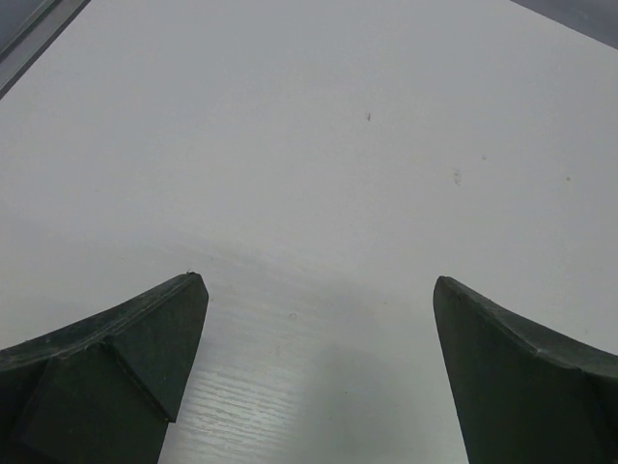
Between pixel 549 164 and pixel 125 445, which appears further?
pixel 549 164

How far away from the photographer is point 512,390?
0.264 ft

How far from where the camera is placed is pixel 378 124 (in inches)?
11.47

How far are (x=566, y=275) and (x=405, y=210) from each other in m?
0.119

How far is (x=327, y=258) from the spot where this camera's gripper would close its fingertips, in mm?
82

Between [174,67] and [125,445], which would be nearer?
[125,445]

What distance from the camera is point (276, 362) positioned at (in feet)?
0.648

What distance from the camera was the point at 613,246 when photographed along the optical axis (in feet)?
0.962

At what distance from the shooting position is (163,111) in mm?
251

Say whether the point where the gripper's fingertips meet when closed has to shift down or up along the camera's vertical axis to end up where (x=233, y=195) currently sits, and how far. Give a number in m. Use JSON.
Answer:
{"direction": "up", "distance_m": 0.038}

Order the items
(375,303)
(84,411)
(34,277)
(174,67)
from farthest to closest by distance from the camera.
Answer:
(174,67) > (375,303) > (34,277) > (84,411)

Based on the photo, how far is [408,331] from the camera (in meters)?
0.221

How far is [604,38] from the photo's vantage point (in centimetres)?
45.5

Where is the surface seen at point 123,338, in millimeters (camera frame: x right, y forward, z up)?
(-41, 95, -24)

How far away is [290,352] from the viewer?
0.201 metres

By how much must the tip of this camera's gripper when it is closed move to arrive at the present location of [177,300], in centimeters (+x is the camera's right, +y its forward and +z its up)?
(-4.2, -2.4, -0.2)

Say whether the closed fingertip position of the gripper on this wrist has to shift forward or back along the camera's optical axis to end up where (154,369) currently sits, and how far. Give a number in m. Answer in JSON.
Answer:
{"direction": "back", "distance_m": 0.040}

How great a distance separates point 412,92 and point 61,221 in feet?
0.816

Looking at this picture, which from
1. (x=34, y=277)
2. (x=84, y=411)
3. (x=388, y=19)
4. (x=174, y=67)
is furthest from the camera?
(x=388, y=19)

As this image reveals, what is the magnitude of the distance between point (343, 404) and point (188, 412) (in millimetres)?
69

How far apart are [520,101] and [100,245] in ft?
1.104

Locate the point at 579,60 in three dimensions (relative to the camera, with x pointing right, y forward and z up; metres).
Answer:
(0.276, 0.411, 0.175)

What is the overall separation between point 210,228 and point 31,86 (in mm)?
128

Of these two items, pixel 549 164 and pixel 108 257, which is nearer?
pixel 108 257

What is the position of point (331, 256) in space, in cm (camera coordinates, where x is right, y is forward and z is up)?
(1.3, 23.2, -1.4)

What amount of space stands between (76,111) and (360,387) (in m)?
0.211

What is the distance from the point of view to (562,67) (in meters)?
0.396
